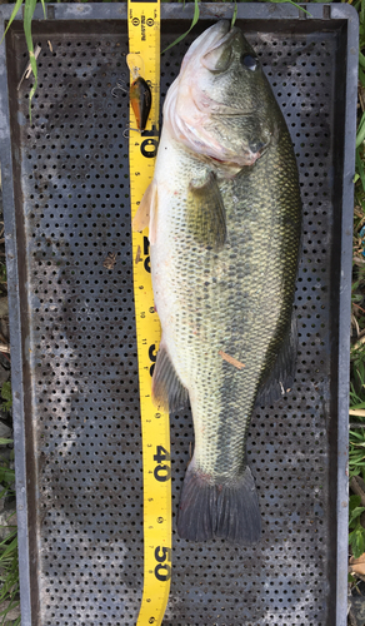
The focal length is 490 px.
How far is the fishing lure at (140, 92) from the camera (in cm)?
45.4
